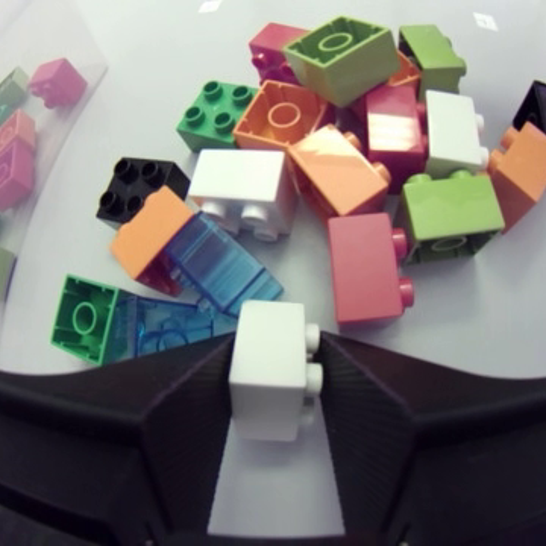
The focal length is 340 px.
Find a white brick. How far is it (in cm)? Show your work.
Position in the image: (267, 372)
Opposite edges: (232, 366), (307, 375)
Size in pixels = √((307 − 232)² + (375 − 366)²) = 76 px
Physical size ≈ 2.0 cm
Depth = focal length × physical size ÷ size in pixels = 340 × 2.0 ÷ 76 = 8.9 cm
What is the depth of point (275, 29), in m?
0.138
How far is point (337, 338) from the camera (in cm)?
9.4
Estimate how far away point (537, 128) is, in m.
0.107
